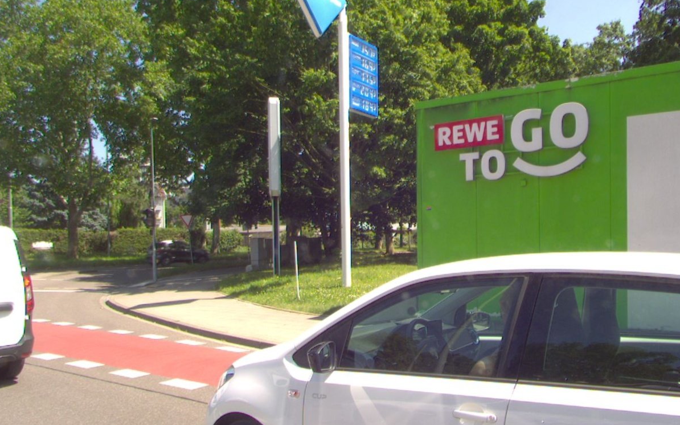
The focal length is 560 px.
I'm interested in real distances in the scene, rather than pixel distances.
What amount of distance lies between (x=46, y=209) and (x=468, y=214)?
5883cm

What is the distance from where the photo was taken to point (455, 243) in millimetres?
9772

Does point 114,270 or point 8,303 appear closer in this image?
point 8,303

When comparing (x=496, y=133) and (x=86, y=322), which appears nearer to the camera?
(x=496, y=133)

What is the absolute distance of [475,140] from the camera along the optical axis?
9.47 metres

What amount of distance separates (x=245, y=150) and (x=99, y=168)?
24.1m

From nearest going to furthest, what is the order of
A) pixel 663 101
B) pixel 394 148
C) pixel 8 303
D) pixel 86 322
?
pixel 8 303 → pixel 663 101 → pixel 86 322 → pixel 394 148

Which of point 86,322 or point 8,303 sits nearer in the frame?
point 8,303

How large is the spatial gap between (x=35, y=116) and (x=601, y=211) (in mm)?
40024

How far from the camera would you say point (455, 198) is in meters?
9.80

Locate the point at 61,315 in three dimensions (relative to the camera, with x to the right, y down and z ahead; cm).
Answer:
(-622, 225, 1308)

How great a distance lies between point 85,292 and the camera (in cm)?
1971

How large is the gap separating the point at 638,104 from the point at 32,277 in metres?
8.28

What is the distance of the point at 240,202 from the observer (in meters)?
22.9

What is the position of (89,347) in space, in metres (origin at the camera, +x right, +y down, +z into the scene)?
(-3.79, 1.98, 8.78)

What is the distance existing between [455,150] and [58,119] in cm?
4039

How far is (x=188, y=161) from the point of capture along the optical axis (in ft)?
165

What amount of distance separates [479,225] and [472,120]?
1.73m

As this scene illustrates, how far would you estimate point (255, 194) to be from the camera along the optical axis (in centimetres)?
2540

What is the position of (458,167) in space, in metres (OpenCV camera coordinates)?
(2.11, -0.75, 9.79)

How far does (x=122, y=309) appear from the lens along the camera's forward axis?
1399cm

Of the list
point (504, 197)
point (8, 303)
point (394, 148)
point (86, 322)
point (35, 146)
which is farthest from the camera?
point (35, 146)

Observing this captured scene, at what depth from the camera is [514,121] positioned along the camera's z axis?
9.07 metres
